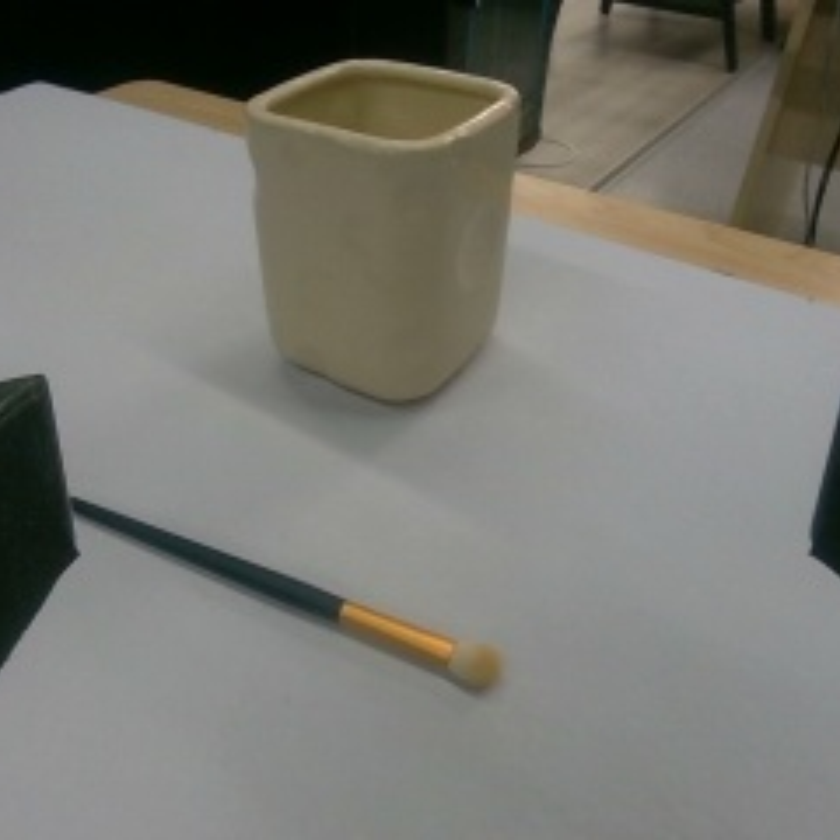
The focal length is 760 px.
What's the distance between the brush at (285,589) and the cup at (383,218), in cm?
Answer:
Roughly 12.4 centimeters.
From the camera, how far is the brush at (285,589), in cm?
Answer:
It's 23.5 centimeters away.
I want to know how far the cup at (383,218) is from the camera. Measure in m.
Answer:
Its depth is about 0.251 meters.
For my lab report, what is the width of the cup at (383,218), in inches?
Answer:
The cup at (383,218): about 3.8 inches.
